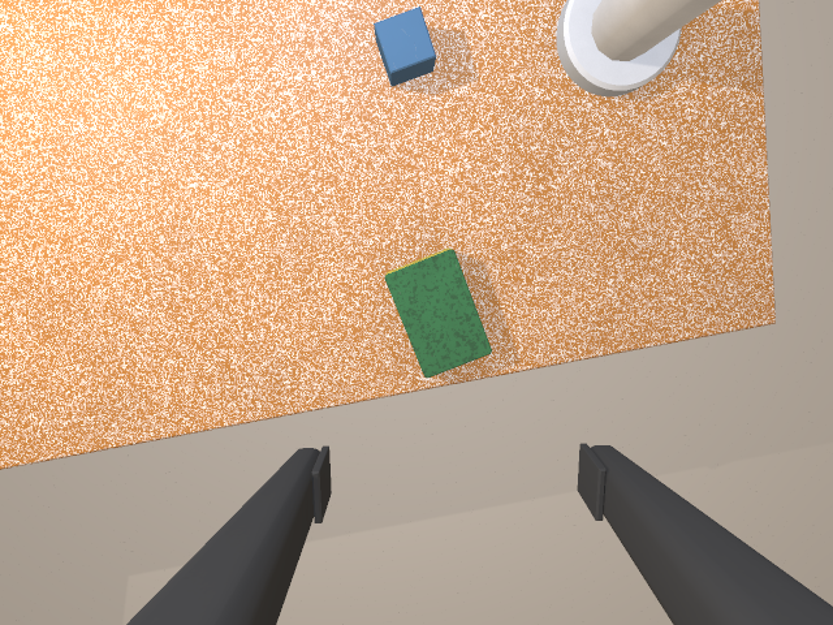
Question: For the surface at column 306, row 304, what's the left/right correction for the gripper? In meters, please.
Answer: Close to 0.103 metres left.

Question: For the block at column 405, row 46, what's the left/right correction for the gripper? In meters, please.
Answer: Close to 0.018 metres left.

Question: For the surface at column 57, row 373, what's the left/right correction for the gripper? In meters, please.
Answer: Close to 0.314 metres left.

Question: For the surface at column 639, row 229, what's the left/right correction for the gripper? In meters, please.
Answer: Close to 0.177 metres right.

